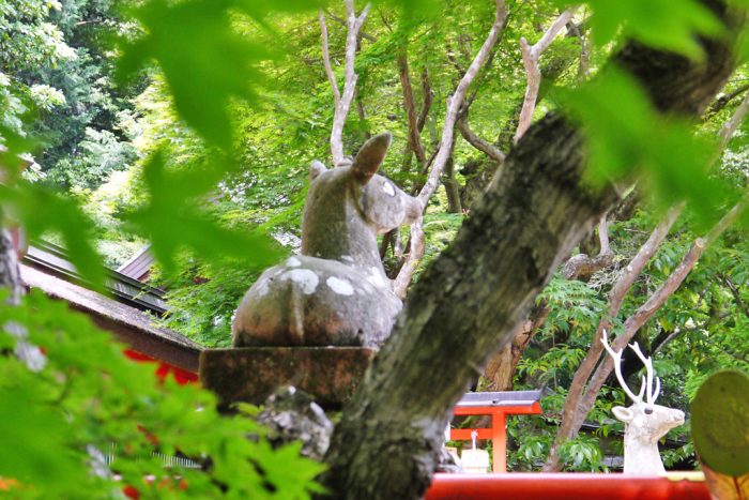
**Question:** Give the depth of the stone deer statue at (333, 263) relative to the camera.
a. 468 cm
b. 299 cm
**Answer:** a.

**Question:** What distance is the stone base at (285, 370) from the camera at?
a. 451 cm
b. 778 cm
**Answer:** a.

